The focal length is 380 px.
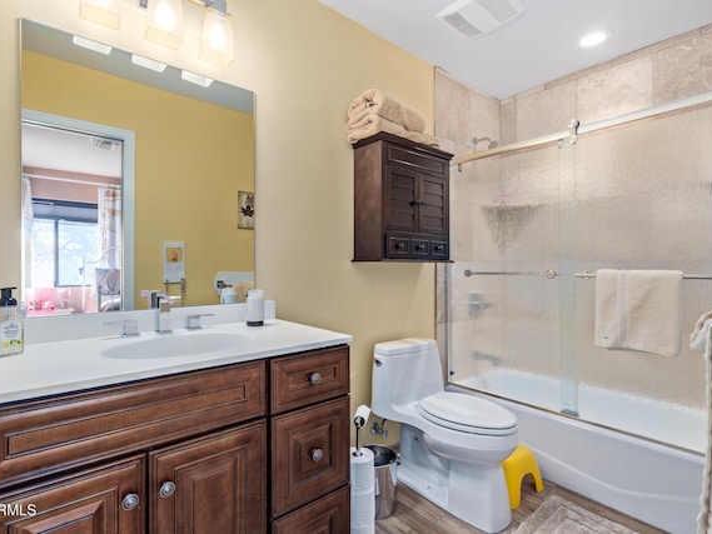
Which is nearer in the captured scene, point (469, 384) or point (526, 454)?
point (526, 454)

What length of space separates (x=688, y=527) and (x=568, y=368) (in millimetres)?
803

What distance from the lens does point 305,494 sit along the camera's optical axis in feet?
3.79

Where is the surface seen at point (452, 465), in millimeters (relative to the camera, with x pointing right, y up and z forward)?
(455, -943, 1802)

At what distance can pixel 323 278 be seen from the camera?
1909mm

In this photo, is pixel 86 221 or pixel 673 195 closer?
pixel 86 221

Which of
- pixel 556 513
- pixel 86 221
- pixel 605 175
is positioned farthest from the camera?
pixel 605 175

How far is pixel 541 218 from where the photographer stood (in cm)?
237

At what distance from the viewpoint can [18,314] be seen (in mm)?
1049

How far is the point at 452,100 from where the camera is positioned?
2.62 meters

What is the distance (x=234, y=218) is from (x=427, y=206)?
1060mm

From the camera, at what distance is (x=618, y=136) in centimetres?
210

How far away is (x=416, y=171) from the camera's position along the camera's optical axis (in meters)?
2.05

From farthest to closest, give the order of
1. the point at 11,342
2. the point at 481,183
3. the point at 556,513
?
the point at 481,183 > the point at 556,513 > the point at 11,342

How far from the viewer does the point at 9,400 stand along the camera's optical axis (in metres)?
0.71

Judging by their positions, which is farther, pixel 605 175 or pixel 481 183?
pixel 481 183

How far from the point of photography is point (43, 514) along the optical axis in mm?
737

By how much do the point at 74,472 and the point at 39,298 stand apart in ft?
2.20

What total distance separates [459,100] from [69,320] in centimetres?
258

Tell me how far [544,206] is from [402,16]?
137 cm

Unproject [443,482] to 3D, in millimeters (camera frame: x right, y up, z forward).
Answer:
(435, -1071, 1893)

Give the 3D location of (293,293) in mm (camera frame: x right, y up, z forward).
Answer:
(-297, -125, 1783)

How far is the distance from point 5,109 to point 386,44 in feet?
5.98
